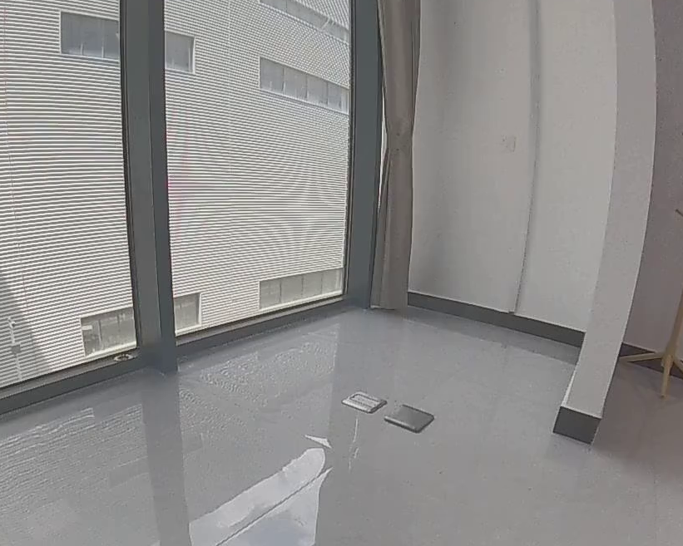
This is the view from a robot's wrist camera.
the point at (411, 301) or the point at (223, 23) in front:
the point at (223, 23)
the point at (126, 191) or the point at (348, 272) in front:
the point at (126, 191)
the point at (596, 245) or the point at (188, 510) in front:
the point at (188, 510)
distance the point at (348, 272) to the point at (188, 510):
206 centimetres
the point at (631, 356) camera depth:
223 centimetres
